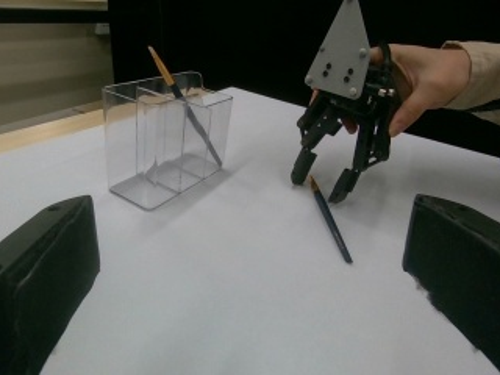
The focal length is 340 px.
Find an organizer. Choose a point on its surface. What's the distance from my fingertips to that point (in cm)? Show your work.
Where the fingertips would meet: at (244, 210), depth ≈ 11.4 cm
Organizer: at (166, 128), depth ≈ 28.4 cm
Forward = object depth − fingertip depth = 28.4 − 11.4 = 17.0 cm
Right of the fingertips ≈ -5.1 cm
Down from the fingertips ≈ -5.7 cm
Straight-line distance = √(forward² + right² + down²) = √(17.0² + (-5.1)² + (-5.7)²) = 18.6 cm
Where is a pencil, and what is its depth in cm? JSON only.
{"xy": [322, 203], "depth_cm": 34.5}
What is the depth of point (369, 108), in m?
0.322
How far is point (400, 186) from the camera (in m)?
0.410
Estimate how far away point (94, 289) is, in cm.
22.7
